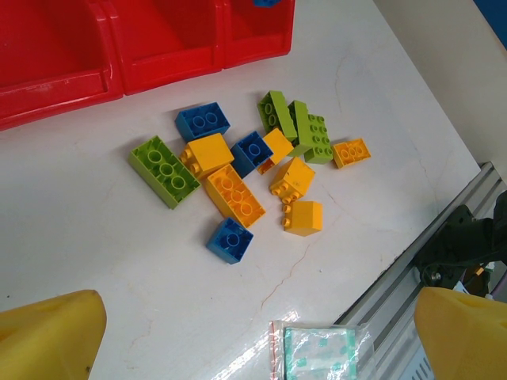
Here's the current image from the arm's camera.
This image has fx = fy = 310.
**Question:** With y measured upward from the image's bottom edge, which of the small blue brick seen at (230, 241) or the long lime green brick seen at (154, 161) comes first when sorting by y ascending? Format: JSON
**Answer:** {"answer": "the small blue brick"}

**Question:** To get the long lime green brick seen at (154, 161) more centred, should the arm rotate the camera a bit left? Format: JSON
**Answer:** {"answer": "yes"}

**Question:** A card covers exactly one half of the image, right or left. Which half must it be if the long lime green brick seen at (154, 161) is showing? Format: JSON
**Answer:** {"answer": "right"}

